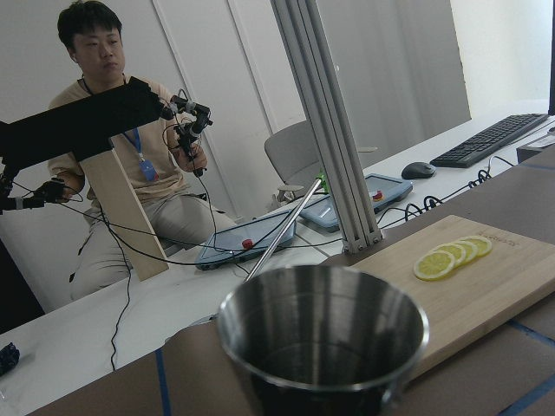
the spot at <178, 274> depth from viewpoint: 118.7 centimetres
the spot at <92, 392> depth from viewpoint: 60.4 centimetres
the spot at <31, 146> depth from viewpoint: 106.3 centimetres
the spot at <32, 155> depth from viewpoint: 106.9 centimetres
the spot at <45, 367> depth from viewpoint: 93.6 centimetres
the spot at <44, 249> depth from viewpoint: 227.2 centimetres
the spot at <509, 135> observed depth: 129.2 centimetres
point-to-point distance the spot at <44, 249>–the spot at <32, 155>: 142.2 centimetres
